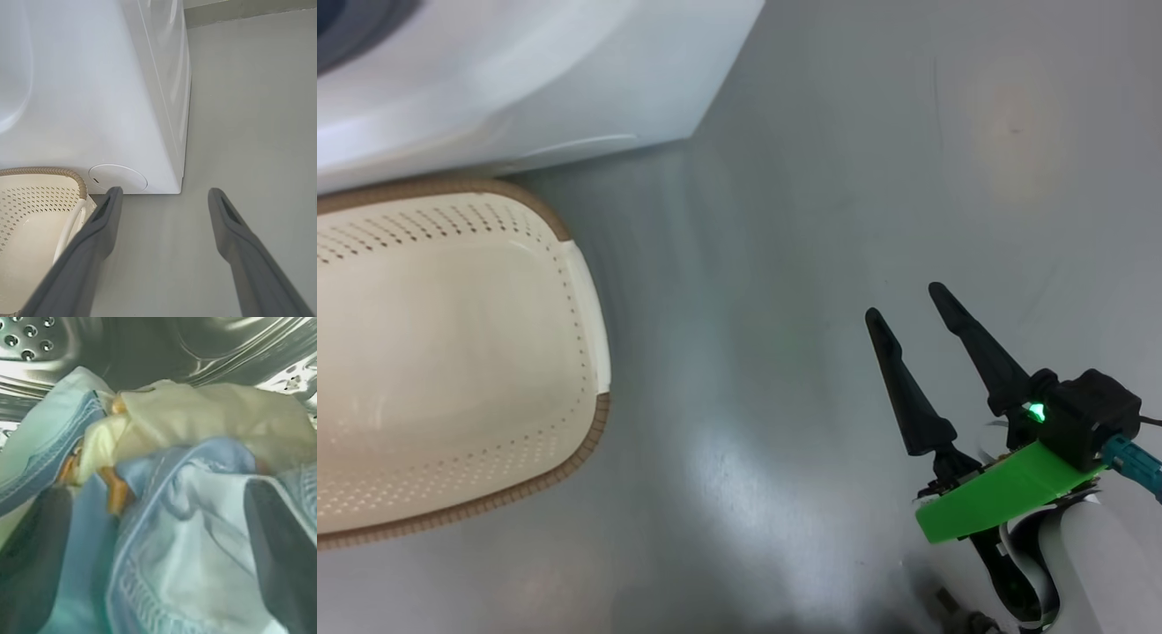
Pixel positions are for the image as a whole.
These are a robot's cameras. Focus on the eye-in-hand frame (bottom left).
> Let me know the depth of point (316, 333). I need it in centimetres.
approximately 31.8 cm
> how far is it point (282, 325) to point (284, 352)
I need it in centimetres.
approximately 2.1 cm
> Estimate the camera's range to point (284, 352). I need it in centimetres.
approximately 32.9 cm
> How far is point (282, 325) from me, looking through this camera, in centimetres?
approximately 32.4 cm
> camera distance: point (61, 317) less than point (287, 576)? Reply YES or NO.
NO
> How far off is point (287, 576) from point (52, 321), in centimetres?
approximately 28.6 cm
